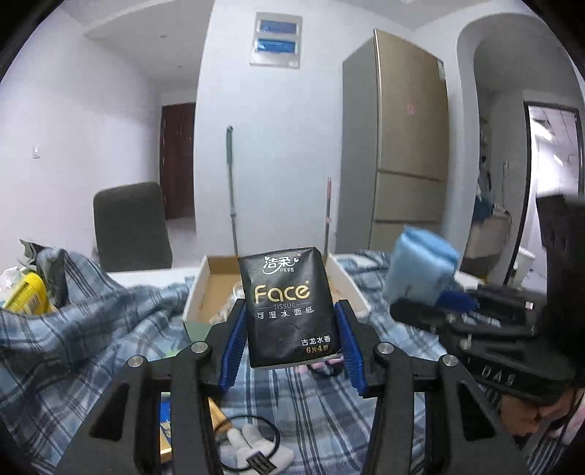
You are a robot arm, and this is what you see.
1. I'm curious how wide the black tissue pack at (289, 304) is.
4.5 cm
2. Say which is nearer to the lens: the cardboard box at (212, 289) or the black tissue pack at (289, 304).
the black tissue pack
3. So how far is the cardboard box at (212, 289) from the black tissue pack at (289, 304)?
29.4 cm
